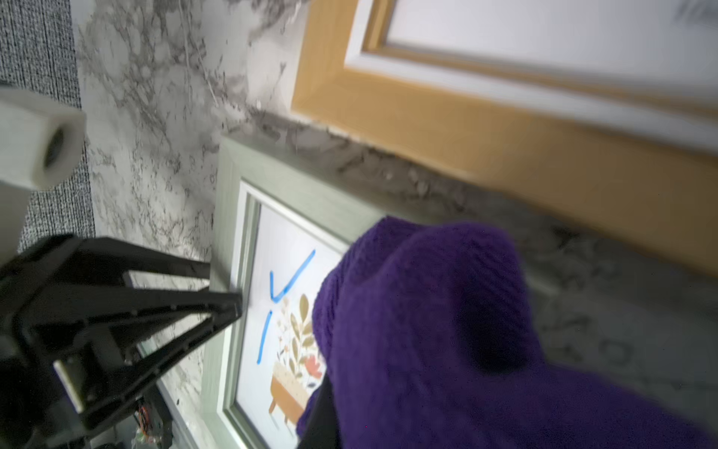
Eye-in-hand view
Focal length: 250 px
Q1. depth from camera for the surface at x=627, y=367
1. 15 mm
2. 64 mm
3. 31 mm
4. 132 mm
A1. 2

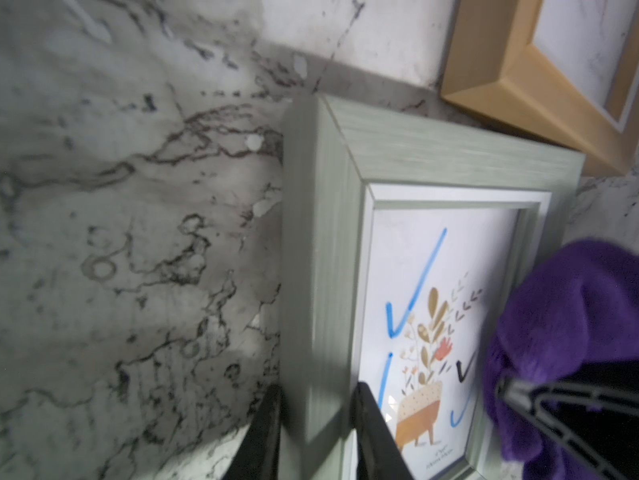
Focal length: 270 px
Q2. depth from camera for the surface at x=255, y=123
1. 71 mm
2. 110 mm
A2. 1

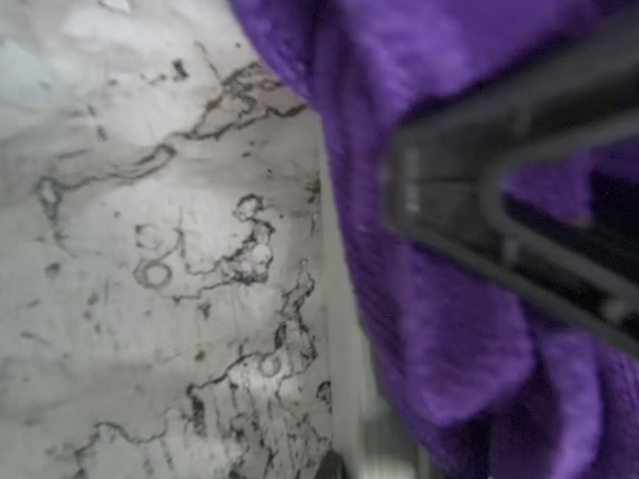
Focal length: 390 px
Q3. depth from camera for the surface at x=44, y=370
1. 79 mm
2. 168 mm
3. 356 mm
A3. 1

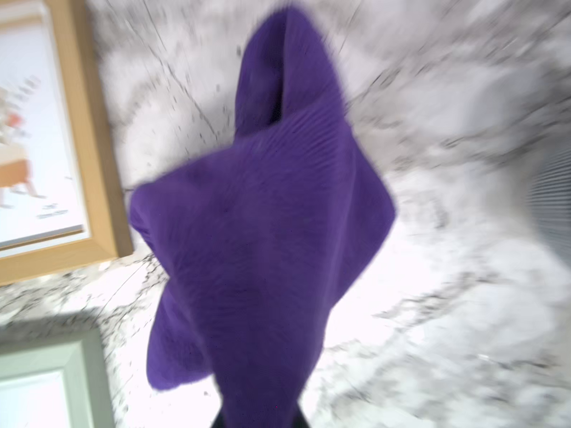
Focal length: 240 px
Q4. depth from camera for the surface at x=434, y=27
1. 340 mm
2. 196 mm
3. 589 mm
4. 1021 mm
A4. 2

